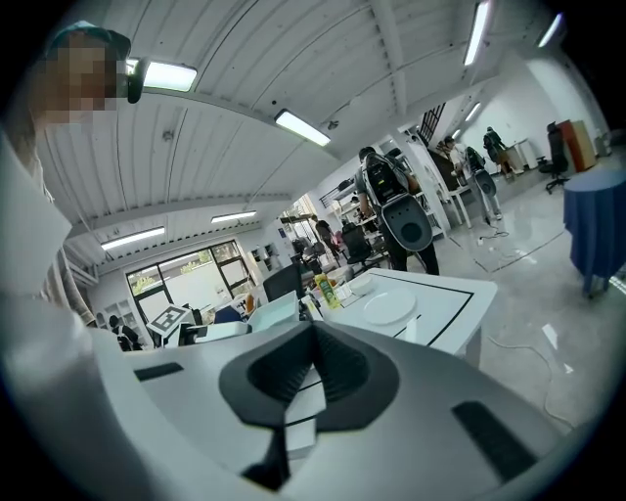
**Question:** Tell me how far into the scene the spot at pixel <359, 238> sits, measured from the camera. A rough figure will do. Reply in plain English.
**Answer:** The camera is 2.9m from the spot at pixel <359, 238>.

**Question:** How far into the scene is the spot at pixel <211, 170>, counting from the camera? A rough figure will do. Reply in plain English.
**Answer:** Roughly 2.0m from the viewpoint.

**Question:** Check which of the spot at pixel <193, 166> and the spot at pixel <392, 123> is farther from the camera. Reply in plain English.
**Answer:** The spot at pixel <392, 123> is more distant.

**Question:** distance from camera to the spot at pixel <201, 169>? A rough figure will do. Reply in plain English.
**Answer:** The spot at pixel <201, 169> sits about 1.8m away.

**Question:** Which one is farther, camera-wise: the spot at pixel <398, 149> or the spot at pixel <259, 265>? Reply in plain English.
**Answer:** The spot at pixel <259, 265> is deeper.

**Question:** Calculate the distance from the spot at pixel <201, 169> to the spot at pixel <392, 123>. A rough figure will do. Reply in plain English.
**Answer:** Around 3.9m.

